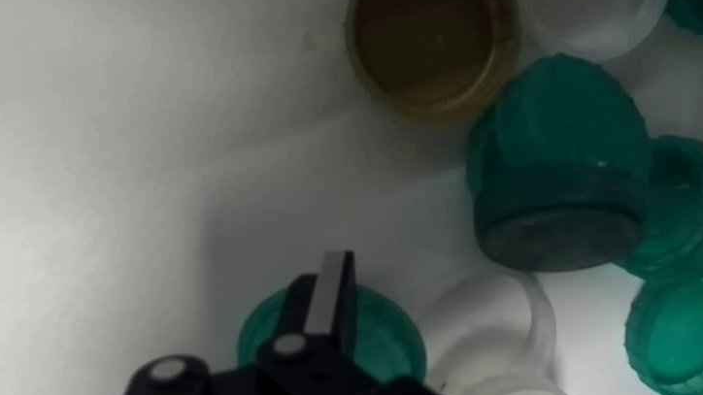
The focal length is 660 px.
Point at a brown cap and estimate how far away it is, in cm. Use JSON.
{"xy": [433, 27], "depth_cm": 15.3}
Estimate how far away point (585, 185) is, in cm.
14.1
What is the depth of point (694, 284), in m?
0.19
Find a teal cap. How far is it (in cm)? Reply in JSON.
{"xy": [679, 338], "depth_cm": 19.6}
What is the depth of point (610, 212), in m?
0.14
